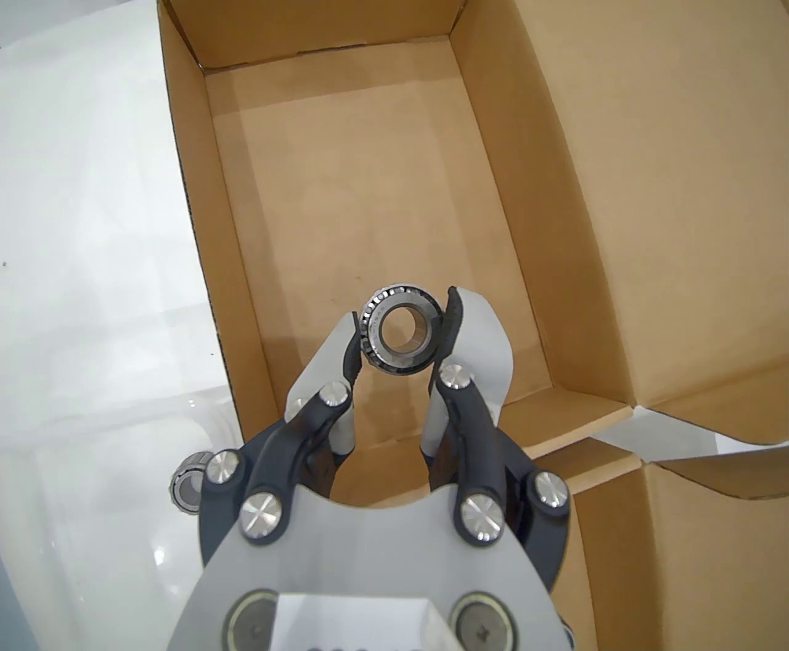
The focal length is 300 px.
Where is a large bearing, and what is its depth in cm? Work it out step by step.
Location: (407, 358)
Endpoints: (390, 373), (408, 284)
Size in the image = sqrt((408 - 390)**2 + (373 - 284)**2) = 91 px
Actual size ~ 3.9 cm
Depth = focal length * actual size / size in the image = 300 * 3.9 / 91 = 12.9 cm
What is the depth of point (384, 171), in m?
0.22
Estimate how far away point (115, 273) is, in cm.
20.3
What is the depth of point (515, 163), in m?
0.20
